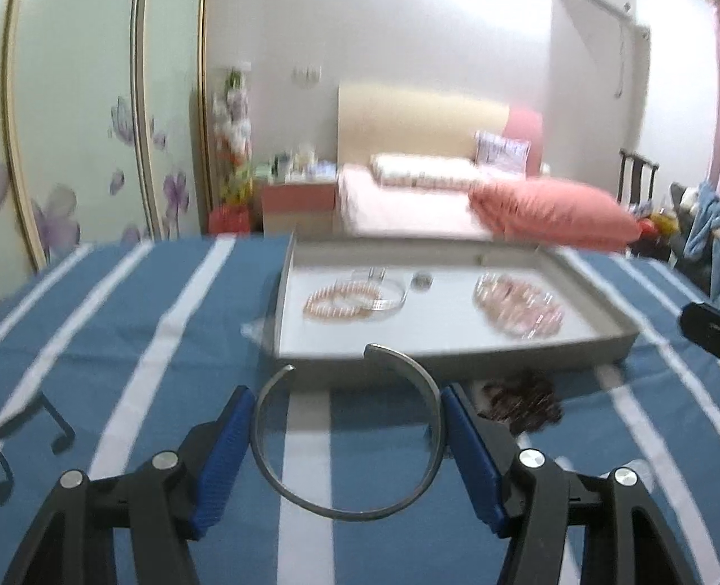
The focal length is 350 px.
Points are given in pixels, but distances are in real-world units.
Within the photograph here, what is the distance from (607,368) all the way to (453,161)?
214.7cm

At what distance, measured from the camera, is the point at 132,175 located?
3.952ft

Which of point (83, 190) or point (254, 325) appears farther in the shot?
point (83, 190)

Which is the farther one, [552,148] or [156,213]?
[552,148]

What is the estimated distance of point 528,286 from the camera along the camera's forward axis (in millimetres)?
355

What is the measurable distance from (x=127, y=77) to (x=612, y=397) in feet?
5.645

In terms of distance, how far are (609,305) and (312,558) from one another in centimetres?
35.0

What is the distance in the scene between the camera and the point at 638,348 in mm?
286

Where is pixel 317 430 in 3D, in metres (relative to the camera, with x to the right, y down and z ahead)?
(-0.027, 0.087, 0.207)

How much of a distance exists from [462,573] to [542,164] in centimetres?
279.8

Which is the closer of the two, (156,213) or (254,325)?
(254,325)

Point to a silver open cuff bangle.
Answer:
[344,497]

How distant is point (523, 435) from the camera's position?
20.4 centimetres

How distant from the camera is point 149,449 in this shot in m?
0.175

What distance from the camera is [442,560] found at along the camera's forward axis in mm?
134

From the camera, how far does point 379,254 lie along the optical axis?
401mm

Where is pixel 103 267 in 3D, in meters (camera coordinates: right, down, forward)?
(-0.352, -0.037, 0.381)

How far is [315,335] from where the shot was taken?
0.287 metres
